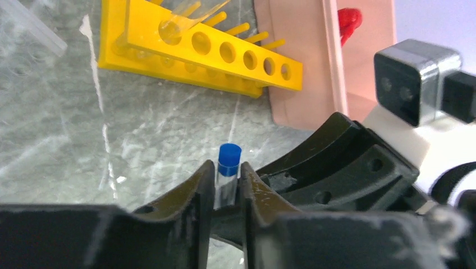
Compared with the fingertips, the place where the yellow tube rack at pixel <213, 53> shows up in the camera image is higher.
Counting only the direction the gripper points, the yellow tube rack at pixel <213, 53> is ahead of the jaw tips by 13.3 cm.
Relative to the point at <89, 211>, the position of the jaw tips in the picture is higher.
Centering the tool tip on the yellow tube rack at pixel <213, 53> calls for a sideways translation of 1.9 cm left.
